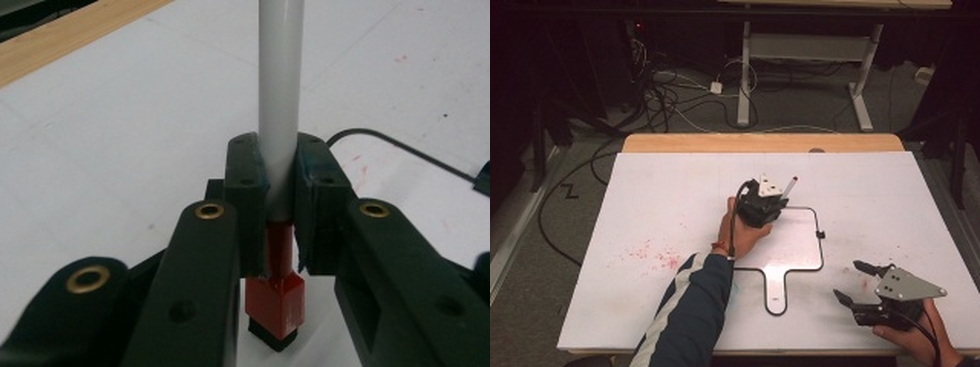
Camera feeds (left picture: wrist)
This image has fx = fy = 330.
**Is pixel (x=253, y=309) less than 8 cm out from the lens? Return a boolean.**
False

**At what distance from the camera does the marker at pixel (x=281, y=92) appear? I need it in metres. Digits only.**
0.081

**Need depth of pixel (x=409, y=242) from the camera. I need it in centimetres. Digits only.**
6.3

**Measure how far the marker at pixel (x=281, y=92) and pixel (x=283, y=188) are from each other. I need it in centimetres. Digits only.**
2.8

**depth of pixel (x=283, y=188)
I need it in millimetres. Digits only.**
96

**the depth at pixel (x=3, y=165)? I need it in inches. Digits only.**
6.8

